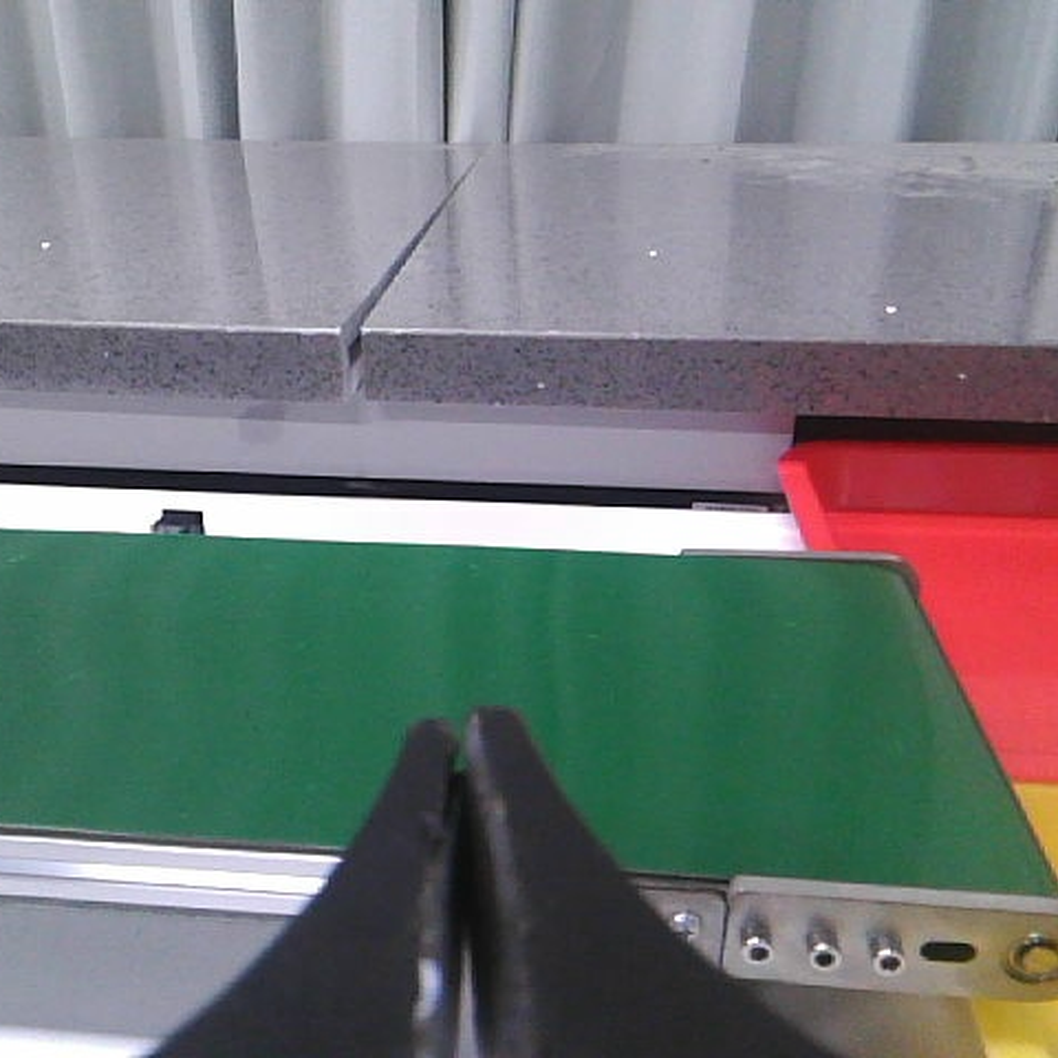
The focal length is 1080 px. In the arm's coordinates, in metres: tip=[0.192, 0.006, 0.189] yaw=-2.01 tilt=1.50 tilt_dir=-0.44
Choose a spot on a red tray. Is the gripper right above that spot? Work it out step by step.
Red tray: pixel (992, 596)
Where the gripper would land: below the picture
Error right in the picture ≈ 0.227 m
Error up in the picture ≈ 0.330 m
Picture right, in the arm's axes = (cos(yaw), sin(yaw)) = (cos(-2.01), sin(-2.01)) = (-0.425, -0.905)
Picture up, in the arm's axes = (-sin(yaw), cos(yaw)) = (0.905, -0.425)
Move = error right × picture right + error up × picture up = 0.227 × (-0.425, -0.905) + 0.330 × (0.905, -0.425) = (0.202, -0.346) m
Target = tip + move = (0.192, 0.006) + (0.202, -0.346) = (0.394, -0.340) m
Distance to move = √(0.202² + (-0.346)²) = 0.401 m
Lined up (within 0.02 m)? 0.401 ≥ 0.02, so no
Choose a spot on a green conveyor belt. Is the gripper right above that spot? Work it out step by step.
Green conveyor belt: pixel (305, 675)
Where the gripper would land: below the picture
Error right in the picture ≈ -0.051 m
Error up in the picture ≈ 0.177 m
Picture right, in the arm's axes = (cos(yaw), sin(yaw)) = (cos(-2.01), sin(-2.01)) = (-0.425, -0.905)
Picture up, in the arm's axes = (-sin(yaw), cos(yaw)) = (0.905, -0.425)
Move = error right × picture right + error up × picture up = -0.051 × (-0.425, -0.905) + 0.177 × (0.905, -0.425) = (0.182, -0.029) m
Target = tip + move = (0.192, 0.006) + (0.182, -0.029) = (0.374, -0.023) m
Distance to move = √(0.182² + (-0.029)²) = 0.184 m
Lined up (within 0.02 m)? 0.184 ≥ 0.02, so no
